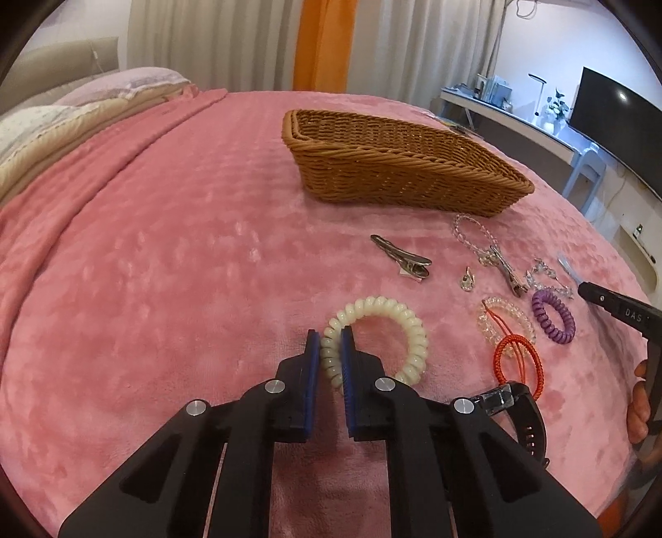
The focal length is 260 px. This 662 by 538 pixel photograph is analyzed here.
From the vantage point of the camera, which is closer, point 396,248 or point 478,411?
point 478,411

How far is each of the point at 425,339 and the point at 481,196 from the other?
0.638 ft

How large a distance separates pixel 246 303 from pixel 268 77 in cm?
199.5

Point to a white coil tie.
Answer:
(375,337)

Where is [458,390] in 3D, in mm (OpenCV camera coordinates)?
(68, 62, 113)

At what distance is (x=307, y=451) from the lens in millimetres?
88

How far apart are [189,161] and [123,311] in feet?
0.831

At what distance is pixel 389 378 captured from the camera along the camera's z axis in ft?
0.264

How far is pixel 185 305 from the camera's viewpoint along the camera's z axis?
0.133 metres

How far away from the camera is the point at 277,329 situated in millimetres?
130

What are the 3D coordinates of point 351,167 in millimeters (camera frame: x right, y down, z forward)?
(16, -83, 187)

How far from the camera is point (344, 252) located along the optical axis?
0.592 ft

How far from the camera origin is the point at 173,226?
7.19 inches

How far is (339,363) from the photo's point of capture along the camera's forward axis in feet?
0.376

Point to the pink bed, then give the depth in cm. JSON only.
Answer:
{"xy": [166, 248], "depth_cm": 16.4}

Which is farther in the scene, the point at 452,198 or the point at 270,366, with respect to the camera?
the point at 452,198

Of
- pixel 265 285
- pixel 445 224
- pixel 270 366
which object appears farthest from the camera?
pixel 445 224

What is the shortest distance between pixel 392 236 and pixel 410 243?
1.5 centimetres

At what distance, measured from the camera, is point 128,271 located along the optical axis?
5.65 inches
